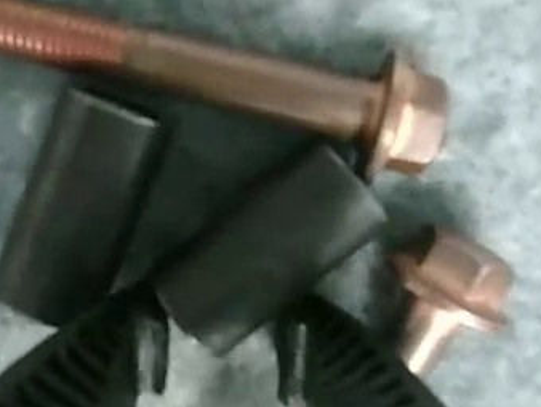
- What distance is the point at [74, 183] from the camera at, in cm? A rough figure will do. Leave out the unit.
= 11
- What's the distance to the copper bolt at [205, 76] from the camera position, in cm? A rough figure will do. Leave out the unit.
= 11
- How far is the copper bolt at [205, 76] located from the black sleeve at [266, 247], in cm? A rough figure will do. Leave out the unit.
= 3
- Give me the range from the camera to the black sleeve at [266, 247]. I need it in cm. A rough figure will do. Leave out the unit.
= 12
